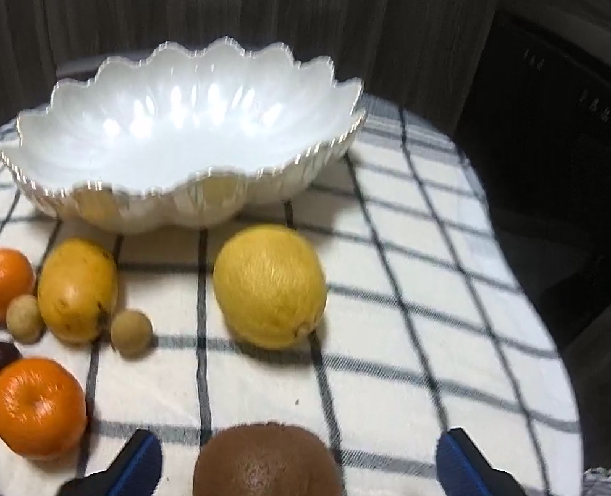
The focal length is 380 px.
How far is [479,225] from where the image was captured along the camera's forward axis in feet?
0.97

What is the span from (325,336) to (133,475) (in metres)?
0.14

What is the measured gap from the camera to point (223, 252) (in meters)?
0.18

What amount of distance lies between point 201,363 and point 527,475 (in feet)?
0.61

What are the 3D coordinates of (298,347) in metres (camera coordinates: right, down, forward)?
(-0.004, 0.052, 0.195)

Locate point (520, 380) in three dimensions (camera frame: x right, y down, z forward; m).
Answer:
(0.130, 0.073, 0.192)

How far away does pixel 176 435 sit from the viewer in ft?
0.50

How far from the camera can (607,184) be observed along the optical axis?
366mm

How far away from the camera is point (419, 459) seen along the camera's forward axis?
155mm

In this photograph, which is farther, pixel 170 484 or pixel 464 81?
pixel 464 81

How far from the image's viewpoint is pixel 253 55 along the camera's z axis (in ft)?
1.20

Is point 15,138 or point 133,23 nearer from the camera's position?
point 15,138

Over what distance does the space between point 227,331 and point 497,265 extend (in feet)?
0.66

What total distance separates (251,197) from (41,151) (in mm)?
199

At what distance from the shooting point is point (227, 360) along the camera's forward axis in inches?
7.27

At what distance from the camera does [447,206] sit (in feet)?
1.01

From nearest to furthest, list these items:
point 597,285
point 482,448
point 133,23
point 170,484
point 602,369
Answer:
point 170,484, point 482,448, point 602,369, point 597,285, point 133,23

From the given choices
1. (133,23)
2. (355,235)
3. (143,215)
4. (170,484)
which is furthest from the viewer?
(133,23)

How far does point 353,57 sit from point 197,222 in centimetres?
71.7

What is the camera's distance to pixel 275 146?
32.7cm

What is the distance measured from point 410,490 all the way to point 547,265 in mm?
484

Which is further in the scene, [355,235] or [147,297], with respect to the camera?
[355,235]

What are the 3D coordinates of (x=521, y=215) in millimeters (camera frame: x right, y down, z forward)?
(367, -71, 582)
